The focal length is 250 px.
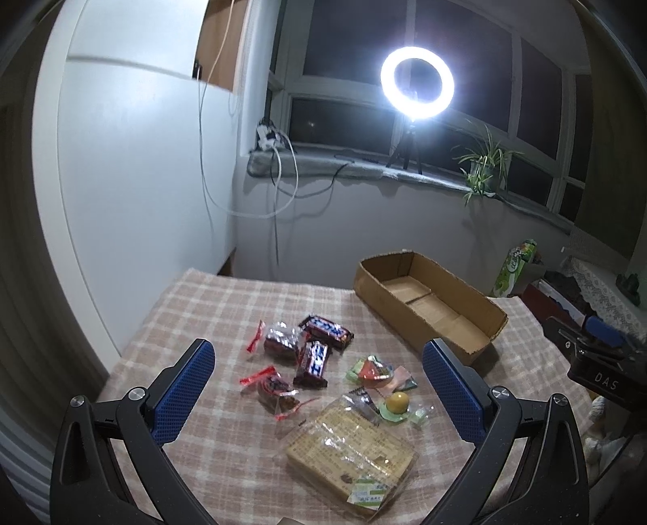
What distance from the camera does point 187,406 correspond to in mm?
73

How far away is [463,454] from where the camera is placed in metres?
0.190

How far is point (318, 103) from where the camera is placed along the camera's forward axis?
1.242 metres

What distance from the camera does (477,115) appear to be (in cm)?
117.8

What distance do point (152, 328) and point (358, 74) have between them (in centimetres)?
154.8

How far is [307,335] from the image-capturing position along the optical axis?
0.326 meters

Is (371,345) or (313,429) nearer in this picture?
(313,429)

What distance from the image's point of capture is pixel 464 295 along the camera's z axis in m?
0.413

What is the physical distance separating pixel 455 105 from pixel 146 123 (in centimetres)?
167.7

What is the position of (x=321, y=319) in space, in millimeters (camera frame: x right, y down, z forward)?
(3, 74, 359)

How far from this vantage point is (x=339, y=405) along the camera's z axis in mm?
217

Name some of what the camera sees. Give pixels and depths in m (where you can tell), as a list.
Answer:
- yellow round sweet [397, 403]: 0.247 m
- ring light [417, 83]
- checked tablecloth [227, 307]: 0.380 m
- white cabinet [134, 182]: 0.269 m
- empty cardboard box [429, 301]: 0.452 m

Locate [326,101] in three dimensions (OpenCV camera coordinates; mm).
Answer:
(47, -991, 1233)

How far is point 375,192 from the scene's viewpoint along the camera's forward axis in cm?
75.0

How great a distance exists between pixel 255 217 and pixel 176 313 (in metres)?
0.513

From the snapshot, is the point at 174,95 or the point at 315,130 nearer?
the point at 174,95

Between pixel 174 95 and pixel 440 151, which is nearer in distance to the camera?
pixel 174 95

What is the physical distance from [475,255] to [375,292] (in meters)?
0.709
